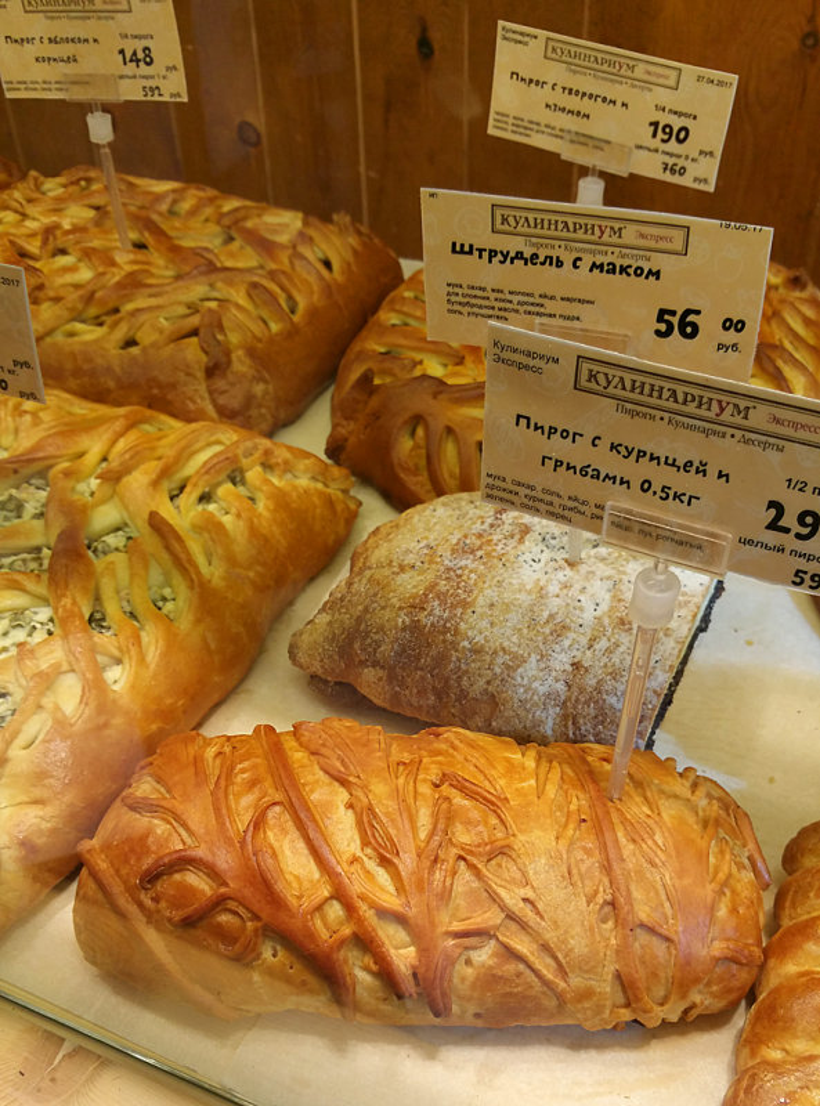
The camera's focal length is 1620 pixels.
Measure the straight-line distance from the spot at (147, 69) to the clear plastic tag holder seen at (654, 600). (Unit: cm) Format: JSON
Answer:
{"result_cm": 38.2}
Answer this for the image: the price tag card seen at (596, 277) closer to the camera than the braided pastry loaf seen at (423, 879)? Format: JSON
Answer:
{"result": false}
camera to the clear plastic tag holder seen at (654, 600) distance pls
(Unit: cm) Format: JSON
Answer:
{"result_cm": 44.0}
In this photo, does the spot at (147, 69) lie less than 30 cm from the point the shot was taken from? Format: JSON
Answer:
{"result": false}
